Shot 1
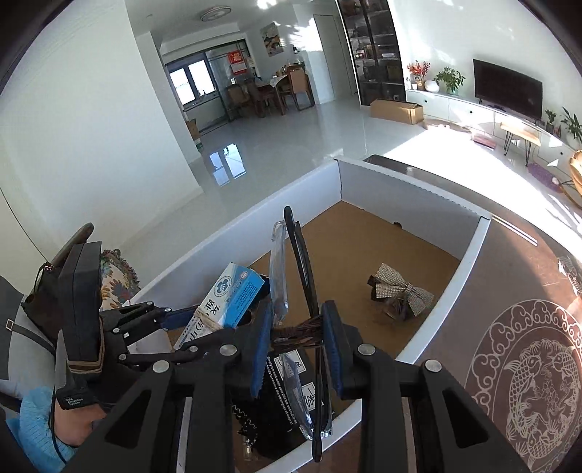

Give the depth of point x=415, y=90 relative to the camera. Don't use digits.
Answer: two hundred centimetres
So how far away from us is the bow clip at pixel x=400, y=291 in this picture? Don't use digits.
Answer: twenty-six centimetres
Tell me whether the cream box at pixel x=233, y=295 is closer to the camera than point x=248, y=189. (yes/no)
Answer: yes
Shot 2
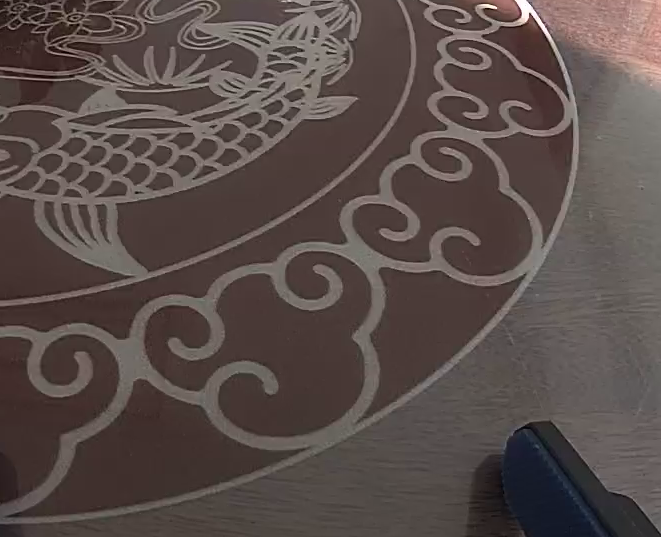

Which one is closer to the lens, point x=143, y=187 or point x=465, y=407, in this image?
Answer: point x=465, y=407
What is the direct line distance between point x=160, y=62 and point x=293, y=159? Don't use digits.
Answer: six centimetres
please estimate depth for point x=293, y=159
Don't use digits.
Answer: sixteen centimetres
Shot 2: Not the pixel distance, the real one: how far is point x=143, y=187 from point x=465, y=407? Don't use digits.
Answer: nine centimetres
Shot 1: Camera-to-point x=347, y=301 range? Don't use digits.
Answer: thirty-two centimetres
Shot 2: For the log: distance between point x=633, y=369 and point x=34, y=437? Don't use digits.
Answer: fourteen centimetres
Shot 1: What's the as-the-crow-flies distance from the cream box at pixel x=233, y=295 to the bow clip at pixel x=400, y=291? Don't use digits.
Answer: twenty centimetres
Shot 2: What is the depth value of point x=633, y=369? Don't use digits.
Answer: fourteen centimetres
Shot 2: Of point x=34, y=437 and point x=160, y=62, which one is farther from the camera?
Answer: point x=160, y=62
